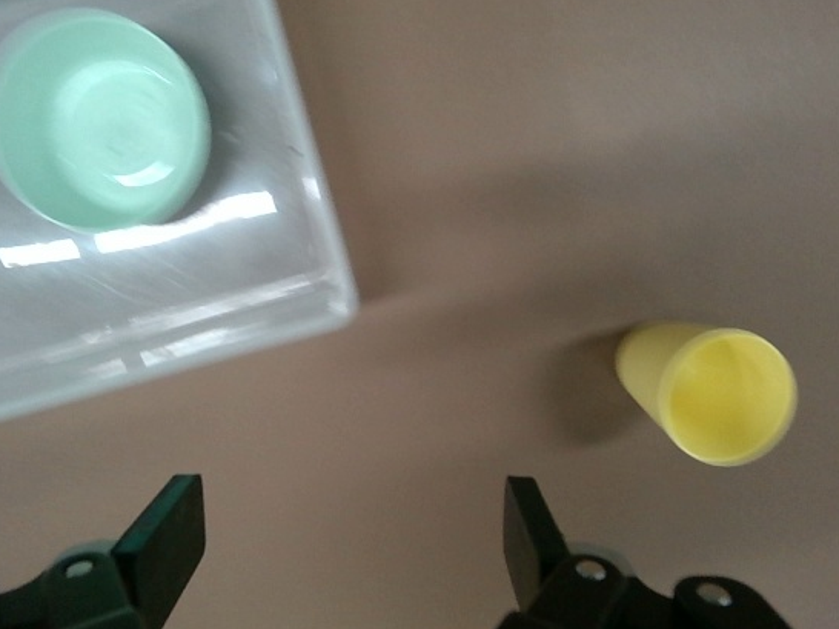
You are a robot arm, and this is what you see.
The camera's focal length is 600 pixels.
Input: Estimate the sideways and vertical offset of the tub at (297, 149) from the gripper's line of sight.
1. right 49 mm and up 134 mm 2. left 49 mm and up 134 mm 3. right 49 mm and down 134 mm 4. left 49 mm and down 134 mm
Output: 2. left 49 mm and up 134 mm
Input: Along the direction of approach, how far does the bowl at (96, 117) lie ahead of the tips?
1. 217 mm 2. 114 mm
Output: 1. 217 mm
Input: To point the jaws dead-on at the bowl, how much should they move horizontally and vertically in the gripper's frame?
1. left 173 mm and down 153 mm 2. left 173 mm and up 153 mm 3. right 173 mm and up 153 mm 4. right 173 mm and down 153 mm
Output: 2. left 173 mm and up 153 mm
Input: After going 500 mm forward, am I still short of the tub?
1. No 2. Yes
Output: 1. No
